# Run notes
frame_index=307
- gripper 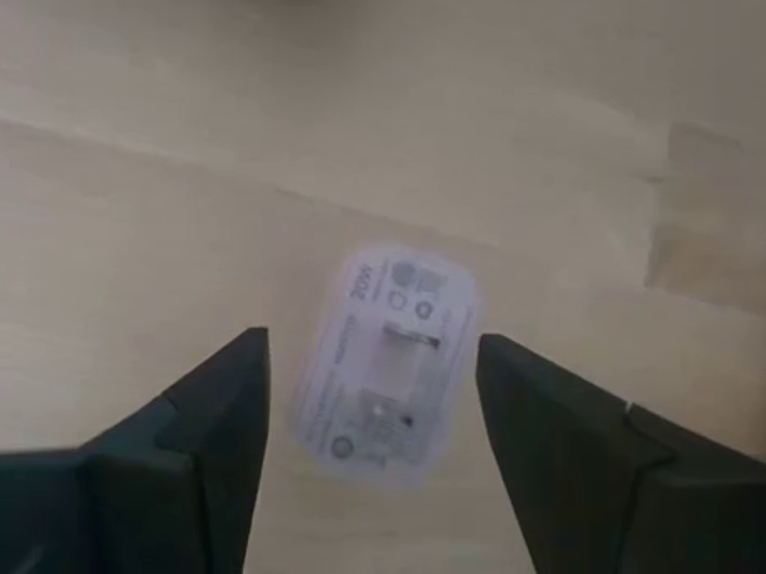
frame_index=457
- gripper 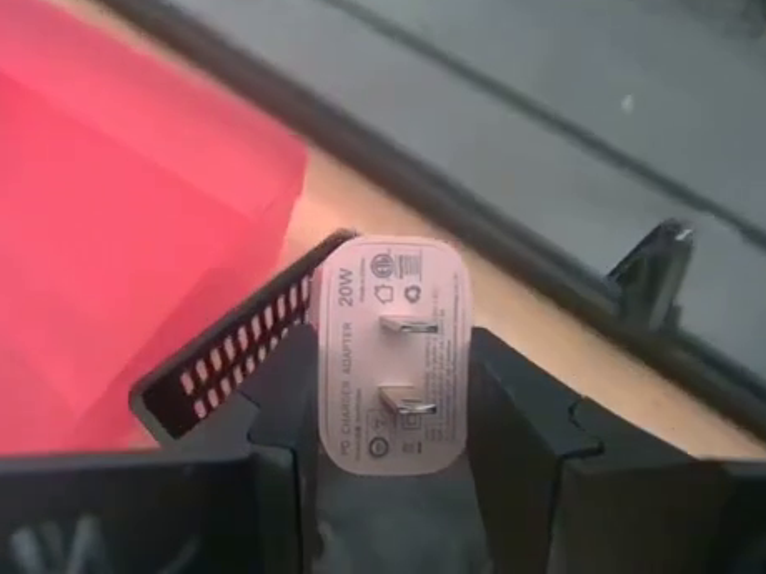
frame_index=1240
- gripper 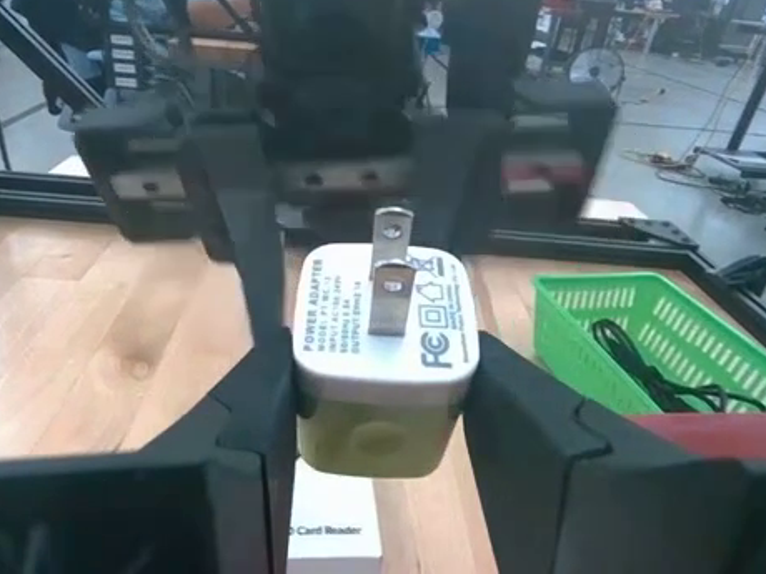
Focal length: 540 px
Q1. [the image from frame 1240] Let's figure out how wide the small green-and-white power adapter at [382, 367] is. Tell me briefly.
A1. Something like 31 mm.

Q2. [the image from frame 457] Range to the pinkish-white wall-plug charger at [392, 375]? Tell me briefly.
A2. That's 96 mm.

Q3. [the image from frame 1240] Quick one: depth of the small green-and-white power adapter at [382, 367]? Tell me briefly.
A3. Roughly 88 mm.

